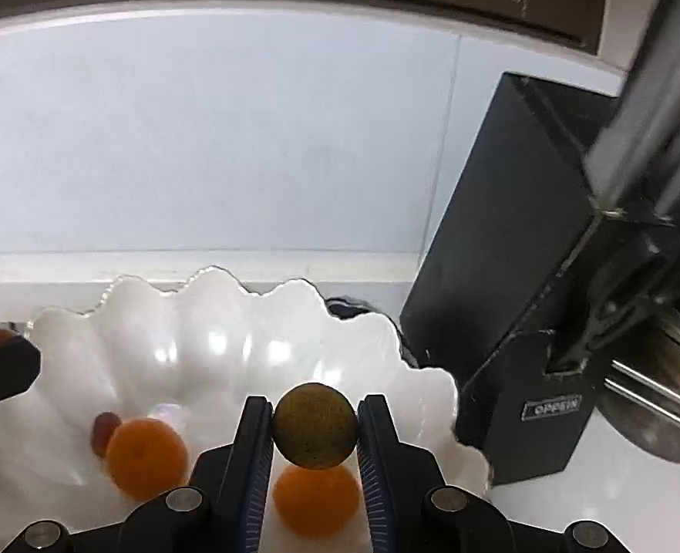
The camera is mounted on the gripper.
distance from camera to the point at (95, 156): 0.308 m.
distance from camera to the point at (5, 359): 0.112 m.
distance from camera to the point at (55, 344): 0.262 m.
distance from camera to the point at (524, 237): 0.207 m.
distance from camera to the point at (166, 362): 0.306 m.
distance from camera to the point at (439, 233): 0.309 m.
